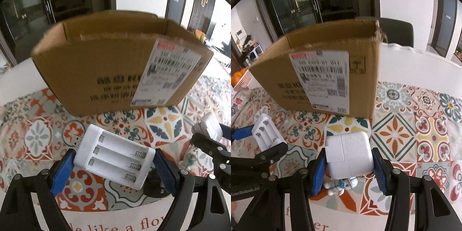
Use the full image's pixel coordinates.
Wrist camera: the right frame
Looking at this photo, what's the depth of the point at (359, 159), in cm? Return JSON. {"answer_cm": 9.4}
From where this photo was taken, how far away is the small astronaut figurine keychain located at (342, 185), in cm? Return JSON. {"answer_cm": 13.4}
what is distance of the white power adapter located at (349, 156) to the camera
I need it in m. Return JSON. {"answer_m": 0.095}
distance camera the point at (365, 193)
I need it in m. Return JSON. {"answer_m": 0.142}
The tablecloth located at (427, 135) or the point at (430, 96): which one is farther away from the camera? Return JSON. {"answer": "point at (430, 96)"}
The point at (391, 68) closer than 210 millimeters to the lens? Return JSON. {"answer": false}
